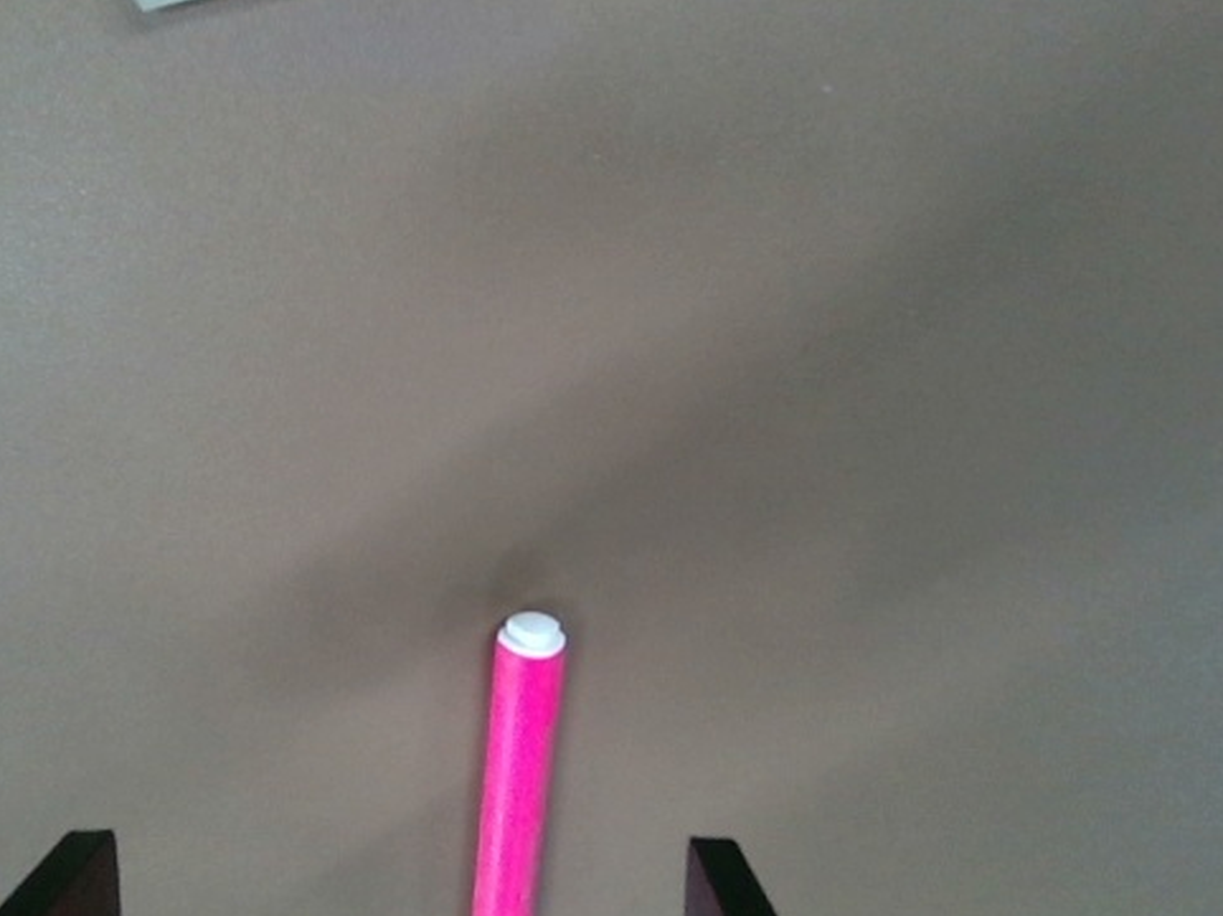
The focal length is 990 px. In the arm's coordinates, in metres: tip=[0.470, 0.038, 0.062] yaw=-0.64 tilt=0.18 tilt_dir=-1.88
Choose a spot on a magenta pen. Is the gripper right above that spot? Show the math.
Magenta pen: at (526, 683)
Going straight down, the gripper lands at: (410, 670)
Offset right in the picture ≈ 0.026 m
Offset up in the picture ≈ 0.000 m
Picture right, in the arm's axes = (cos(yaw), sin(yaw)) = (cos(-0.64), sin(-0.64)) = (0.802, -0.597)
Picture up, in the arm's axes = (-sin(yaw), cos(yaw)) = (0.597, 0.802)
Move = offset right × picture right + offset up × picture up = 0.026 × (0.802, -0.597) + 0.000 × (0.597, 0.802) = (0.021, -0.016) m
Target = tip + move = (0.470, 0.038) + (0.021, -0.016) = (0.491, 0.022) m
Distance to move = √(0.021² + (-0.016)²) = 0.026 m
Lined up (within 0.02 m)? 0.026 ≥ 0.02, so no
